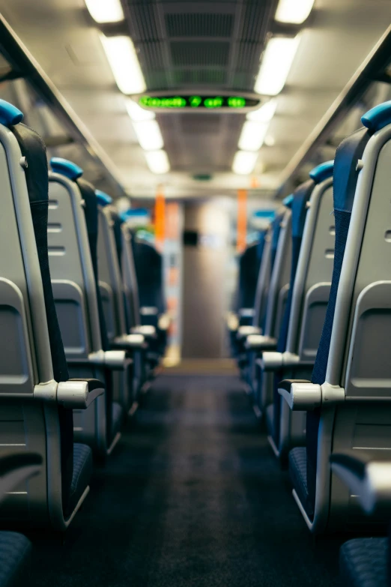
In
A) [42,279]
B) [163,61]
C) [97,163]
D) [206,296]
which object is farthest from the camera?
[206,296]

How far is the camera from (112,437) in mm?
2869

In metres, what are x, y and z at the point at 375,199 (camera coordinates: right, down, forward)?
(0.51, -0.27, 1.42)

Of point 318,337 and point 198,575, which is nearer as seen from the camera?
point 198,575

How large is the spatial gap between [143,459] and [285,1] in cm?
349

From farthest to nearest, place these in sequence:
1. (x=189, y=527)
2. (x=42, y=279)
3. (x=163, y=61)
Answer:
(x=163, y=61)
(x=189, y=527)
(x=42, y=279)

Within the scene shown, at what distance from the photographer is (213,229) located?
9516 mm

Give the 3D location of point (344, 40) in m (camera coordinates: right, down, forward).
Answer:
(1.36, -2.31, 4.54)

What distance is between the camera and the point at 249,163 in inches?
343

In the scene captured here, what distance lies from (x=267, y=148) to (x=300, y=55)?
306 cm

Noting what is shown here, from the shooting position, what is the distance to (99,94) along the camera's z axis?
5.98 metres

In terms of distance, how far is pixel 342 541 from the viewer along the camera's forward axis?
196cm

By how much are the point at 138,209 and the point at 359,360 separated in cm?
707

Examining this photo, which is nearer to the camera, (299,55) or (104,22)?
(104,22)

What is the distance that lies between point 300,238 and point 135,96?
417 centimetres

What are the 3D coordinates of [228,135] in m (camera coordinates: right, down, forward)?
(0.47, -2.30, 7.24)

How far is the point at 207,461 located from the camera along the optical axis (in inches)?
119

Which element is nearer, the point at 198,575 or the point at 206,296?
the point at 198,575

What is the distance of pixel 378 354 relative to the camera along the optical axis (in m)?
1.53

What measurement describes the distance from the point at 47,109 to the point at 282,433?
4709 mm

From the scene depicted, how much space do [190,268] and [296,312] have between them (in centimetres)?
722

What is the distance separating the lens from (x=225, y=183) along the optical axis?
9.60 m

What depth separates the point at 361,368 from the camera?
5.02 ft
